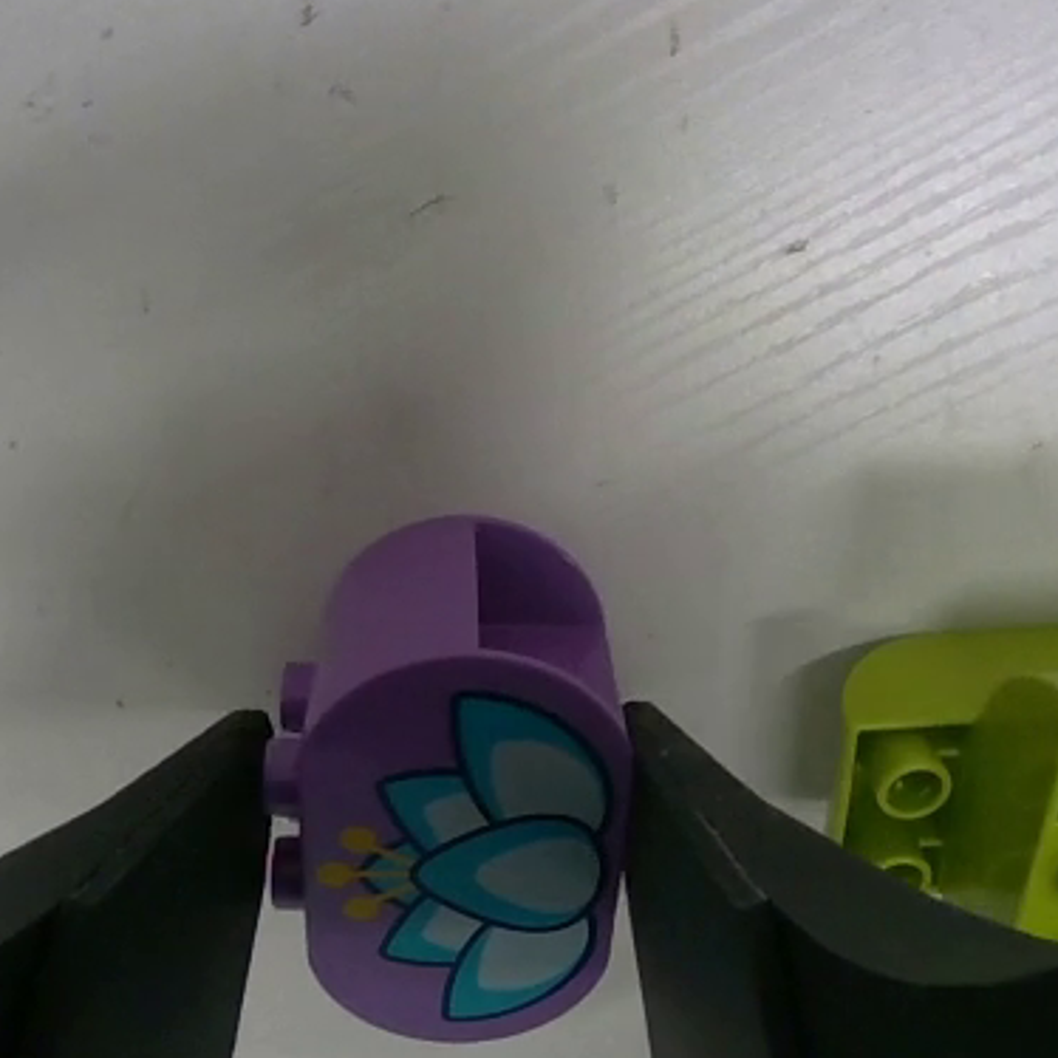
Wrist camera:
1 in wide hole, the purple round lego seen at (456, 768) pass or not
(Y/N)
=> N
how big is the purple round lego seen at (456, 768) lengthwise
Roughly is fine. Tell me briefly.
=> Somewhere around 3 in.
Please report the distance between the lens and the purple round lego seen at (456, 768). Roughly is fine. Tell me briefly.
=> Somewhere near 5 in.
